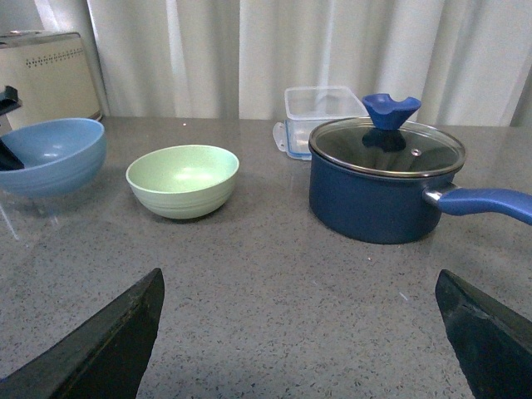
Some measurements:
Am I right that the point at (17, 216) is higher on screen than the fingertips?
Yes.

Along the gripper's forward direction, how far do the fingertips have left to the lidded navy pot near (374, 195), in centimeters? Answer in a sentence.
The approach depth from the fingertips to the lidded navy pot near (374, 195) is about 21 cm.

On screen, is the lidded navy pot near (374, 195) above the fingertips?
Yes.

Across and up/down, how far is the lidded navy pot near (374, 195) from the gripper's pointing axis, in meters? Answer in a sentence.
The sideways and vertical offset from the gripper's axis to the lidded navy pot near (374, 195) is 0.10 m to the right and 0.09 m down.

